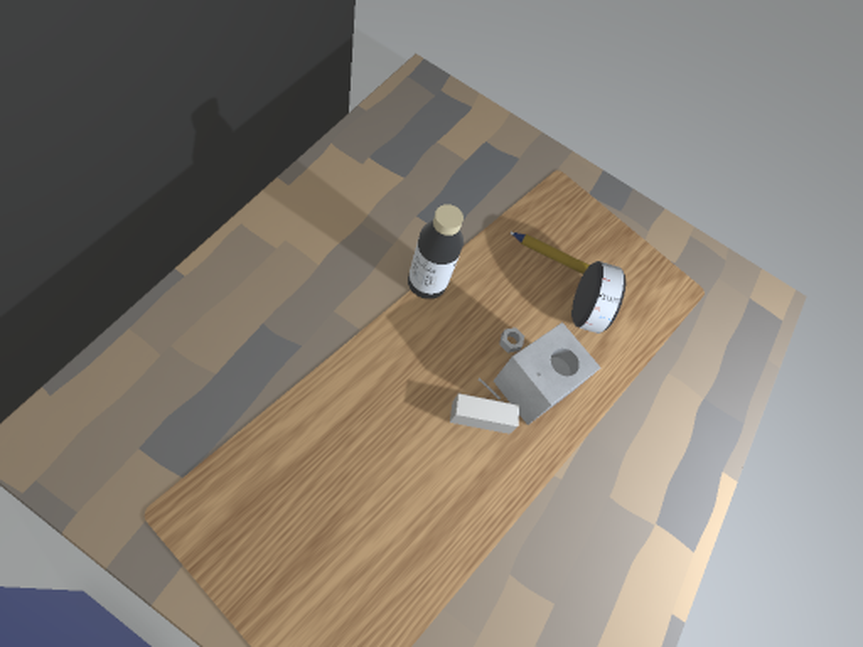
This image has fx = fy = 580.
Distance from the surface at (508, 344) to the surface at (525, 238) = 15.9 centimetres
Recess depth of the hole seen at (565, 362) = 2.5 centimetres
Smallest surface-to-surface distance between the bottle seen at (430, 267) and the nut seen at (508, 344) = 8.9 centimetres
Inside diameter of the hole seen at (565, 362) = 3.2 centimetres
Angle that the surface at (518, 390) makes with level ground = 90°
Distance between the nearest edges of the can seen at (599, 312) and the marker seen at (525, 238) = 1.7 centimetres
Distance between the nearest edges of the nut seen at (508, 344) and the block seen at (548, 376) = 1.2 centimetres
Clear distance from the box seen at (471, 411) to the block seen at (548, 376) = 0.8 centimetres
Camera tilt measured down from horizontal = 62°
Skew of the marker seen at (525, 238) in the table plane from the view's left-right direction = 25°
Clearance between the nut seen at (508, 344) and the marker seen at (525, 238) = 12.5 centimetres
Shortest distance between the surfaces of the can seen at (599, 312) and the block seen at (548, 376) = 4.4 centimetres
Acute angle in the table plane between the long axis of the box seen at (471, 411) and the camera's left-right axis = 8°
